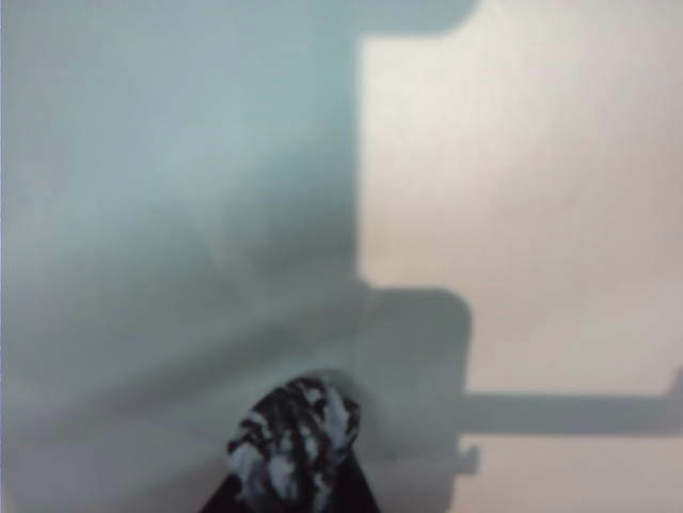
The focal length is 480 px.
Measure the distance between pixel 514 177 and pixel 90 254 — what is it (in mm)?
77

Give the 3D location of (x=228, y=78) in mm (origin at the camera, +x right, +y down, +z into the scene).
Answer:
(-19, -28, 76)

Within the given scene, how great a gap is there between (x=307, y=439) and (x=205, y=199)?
45mm

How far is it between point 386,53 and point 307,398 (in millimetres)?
60

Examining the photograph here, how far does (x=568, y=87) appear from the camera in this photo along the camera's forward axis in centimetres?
7.5

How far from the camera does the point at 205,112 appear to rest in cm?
7.8

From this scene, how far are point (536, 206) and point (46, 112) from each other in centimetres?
8.3

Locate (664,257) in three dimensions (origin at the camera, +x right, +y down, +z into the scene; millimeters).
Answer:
(56, 0, 87)

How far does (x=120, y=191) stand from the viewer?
8.5cm

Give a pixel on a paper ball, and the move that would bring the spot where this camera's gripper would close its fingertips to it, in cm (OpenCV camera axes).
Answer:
(292, 436), offset (0.0, -0.8, -1.3)

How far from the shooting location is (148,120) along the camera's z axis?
0.079m

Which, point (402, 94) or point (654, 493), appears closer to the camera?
point (402, 94)

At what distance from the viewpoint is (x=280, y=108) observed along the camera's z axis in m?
0.077

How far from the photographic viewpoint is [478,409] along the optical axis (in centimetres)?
10.5

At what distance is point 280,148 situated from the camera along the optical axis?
0.080m

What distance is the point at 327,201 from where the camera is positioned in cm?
8.4

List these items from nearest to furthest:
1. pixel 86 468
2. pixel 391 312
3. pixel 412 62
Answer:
pixel 412 62 → pixel 391 312 → pixel 86 468

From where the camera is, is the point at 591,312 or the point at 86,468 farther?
the point at 86,468
